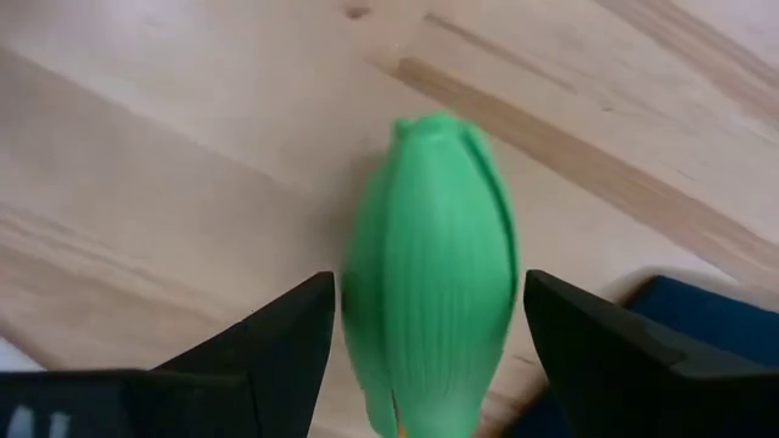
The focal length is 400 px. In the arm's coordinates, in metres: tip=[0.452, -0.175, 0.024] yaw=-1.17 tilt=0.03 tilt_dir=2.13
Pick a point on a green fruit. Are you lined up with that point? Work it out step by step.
Green fruit: pixel (429, 268)
Spot straight below the gripper: (435, 287)
Error right in the picture ≈ -0.002 m
Error up in the picture ≈ 0.013 m
Picture right, in the arm's axes = (cos(yaw), sin(yaw)) = (cos(-1.17), sin(-1.17)) = (0.390, -0.921)
Picture up, in the arm's axes = (-sin(yaw), cos(yaw)) = (0.921, 0.390)
Move = error right × picture right + error up × picture up = -0.002 × (0.390, -0.921) + 0.013 × (0.921, 0.390) = (0.011, 0.007) m
Goal = tip + move = (0.452, -0.175) + (0.011, 0.007) = (0.463, -0.168) m
Length of the move = √(0.011² + 0.007²) = 0.013 m
Lined up (within 0.02 m)? 0.013 < 0.02, so yes
